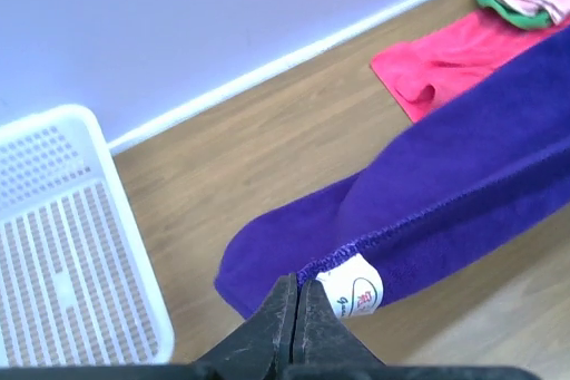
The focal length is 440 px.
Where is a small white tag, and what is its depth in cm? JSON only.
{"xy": [353, 285], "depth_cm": 15.7}
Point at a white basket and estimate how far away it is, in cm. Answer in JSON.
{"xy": [59, 289], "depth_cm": 53.8}
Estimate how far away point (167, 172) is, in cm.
59.7
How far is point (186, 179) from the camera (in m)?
0.592
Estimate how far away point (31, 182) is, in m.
0.560
